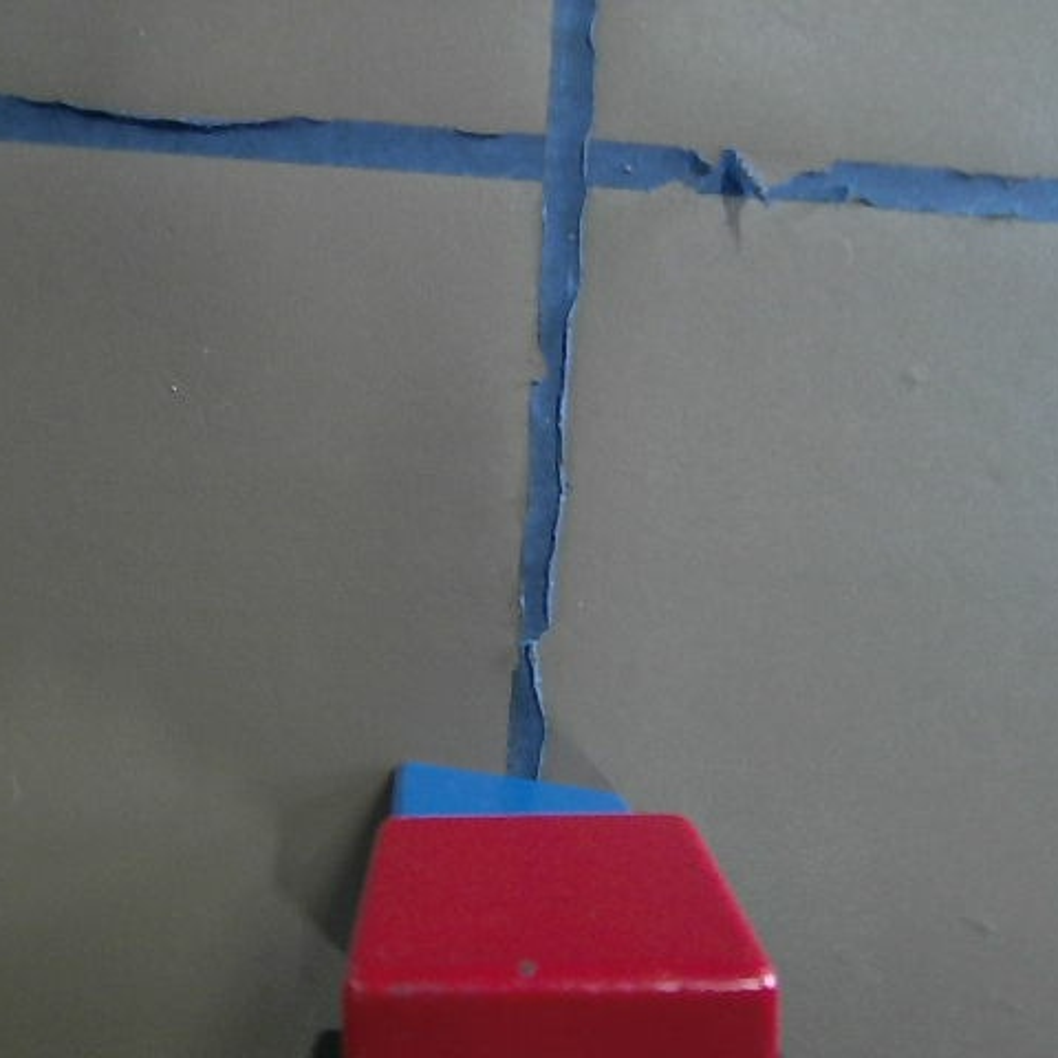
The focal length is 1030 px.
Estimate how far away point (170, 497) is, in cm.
22.0
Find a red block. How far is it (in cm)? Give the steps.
Pixel: (519, 935)
Opposite edges: (355, 936), (754, 936)
Size in the image = 754 - 355 = 399 px
True size ≈ 5.1 cm
Distance from the camera = focal length * true size / size in the image = 1030 * 5.1 / 399 = 13.2 cm
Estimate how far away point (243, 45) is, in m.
0.217
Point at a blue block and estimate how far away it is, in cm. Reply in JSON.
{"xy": [424, 787], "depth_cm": 21.0}
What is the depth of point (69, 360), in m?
0.217
